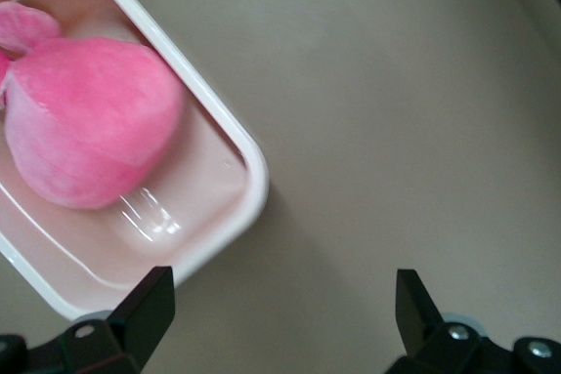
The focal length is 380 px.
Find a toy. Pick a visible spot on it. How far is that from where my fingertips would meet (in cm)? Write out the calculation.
Where the fingertips would meet: at (289, 278), depth ≈ 16.4 cm
Toy: at (93, 105), depth ≈ 36.1 cm
Forward = object depth − fingertip depth = 36.1 − 16.4 = 19.7 cm
Right of the fingertips ≈ -20.2 cm
Down from the fingertips ≈ -9.4 cm
Distance = √(forward² + right² + down²) = √(19.7² + (-20.2)² + (-9.4)²) = 29.7 cm
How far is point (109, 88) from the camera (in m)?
0.367
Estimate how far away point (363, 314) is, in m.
0.493
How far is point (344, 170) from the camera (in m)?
0.487
